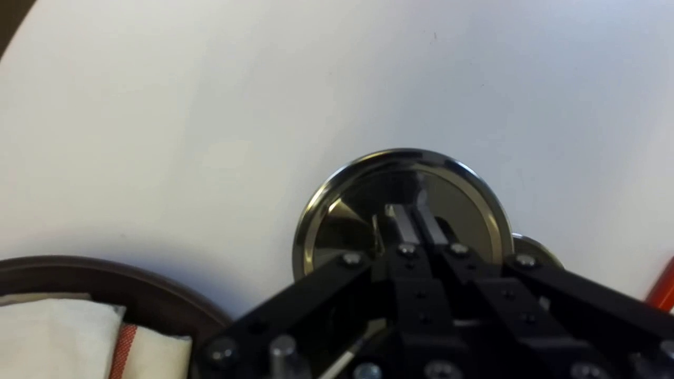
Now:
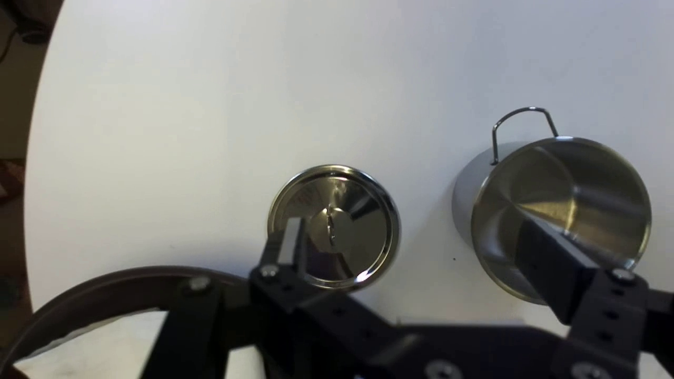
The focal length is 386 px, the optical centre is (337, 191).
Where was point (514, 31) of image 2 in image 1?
[504, 130]
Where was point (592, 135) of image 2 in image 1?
[542, 239]
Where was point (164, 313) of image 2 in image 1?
[97, 305]
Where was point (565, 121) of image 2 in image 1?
[524, 221]
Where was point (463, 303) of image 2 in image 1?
hidden
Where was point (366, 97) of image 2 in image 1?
[360, 147]
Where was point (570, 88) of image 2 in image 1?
[536, 194]
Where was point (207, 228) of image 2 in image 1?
[166, 227]
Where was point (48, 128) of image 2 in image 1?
[18, 77]
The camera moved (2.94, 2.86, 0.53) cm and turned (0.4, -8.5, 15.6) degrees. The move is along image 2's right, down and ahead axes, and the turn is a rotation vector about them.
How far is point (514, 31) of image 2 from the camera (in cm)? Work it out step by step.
Same point in image 1: (504, 130)
Lens distortion: small
Corrected for the turn = (504, 130) rotated by (-0.4, 8.5, -15.6) degrees = (551, 74)
Shift in y = 74 − 31 = 43 px
Pixels from centre = 74 − 191 = -117 px
Depth = (focal length × move down − pixels from centre × move ahead) / shift = (386 × 2.86 − (-117) × 0.53) / 43 = (1103.96 − (-62.01)) / 43 = 1165.97 / 43 = 27.1 cm
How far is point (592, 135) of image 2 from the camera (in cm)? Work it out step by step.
Same point in image 1: (542, 239)
Lens distortion: small
Corrected for the turn = (542, 239) rotated by (-0.4, 8.5, -15.6) degrees = (628, 176)
Shift in y = 176 − 135 = 41 px
Pixels from centre = 176 − 191 = -15 px
Depth = (focal length × move down − pixels from centre × move ahead) / shift = (386 × 2.86 − (-15) × 0.53) / 41 = (1103.96 − (-7.95)) / 41 = 1111.91 / 41 = 27.1 cm
